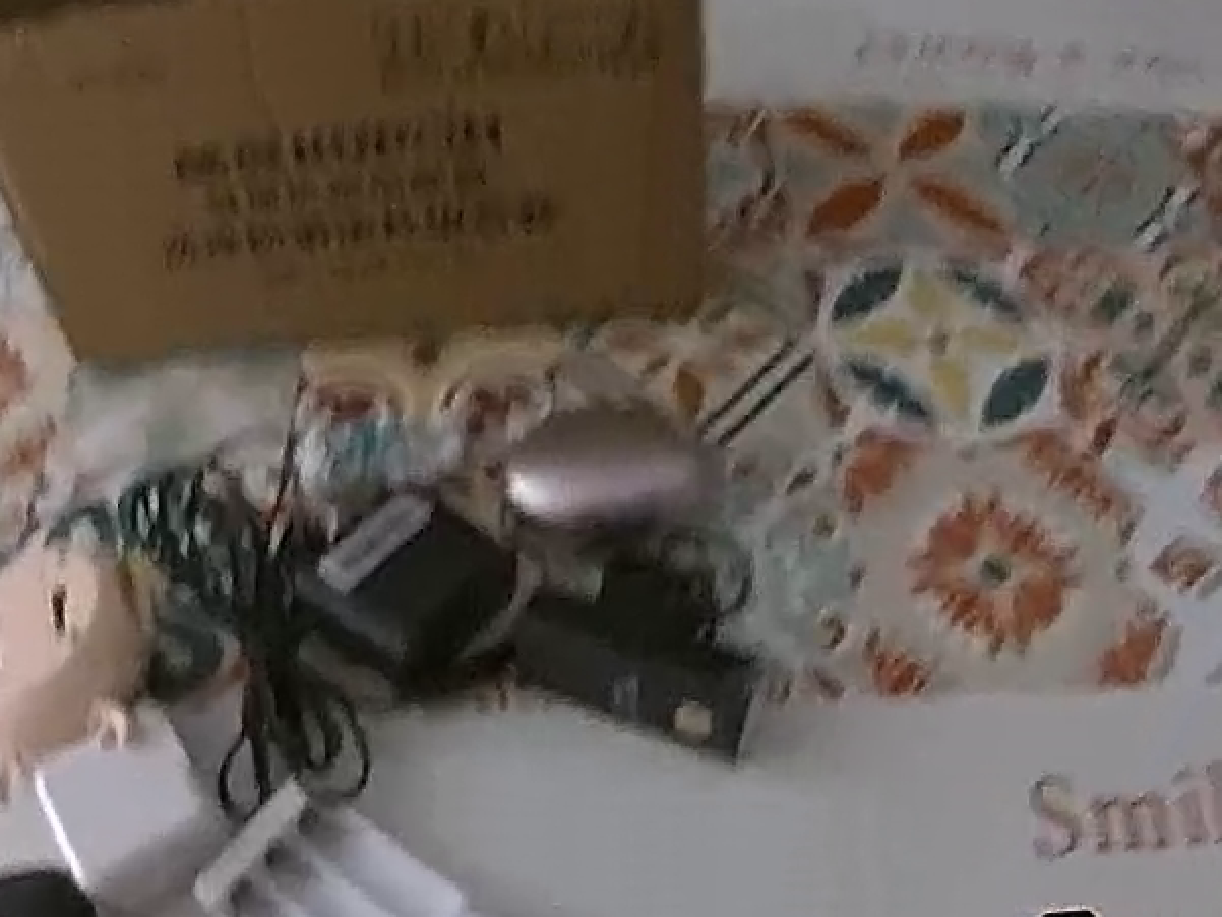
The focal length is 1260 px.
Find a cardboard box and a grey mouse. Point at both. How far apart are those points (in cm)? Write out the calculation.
Cardboard box: at (369, 64), depth ~ 33.9 cm
Grey mouse: at (584, 468), depth ~ 36.8 cm
Difference across the image ~ 13.2 cm
Depth difference = 36.8 - 33.9 = 2.9 cm
Distance = sqrt(difference across the image**2 + depth difference**2) = sqrt(13.2**2 + 2.9**2) = 13.5 cm
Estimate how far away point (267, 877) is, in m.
0.325
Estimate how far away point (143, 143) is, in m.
0.360
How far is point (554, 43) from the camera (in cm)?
33.4
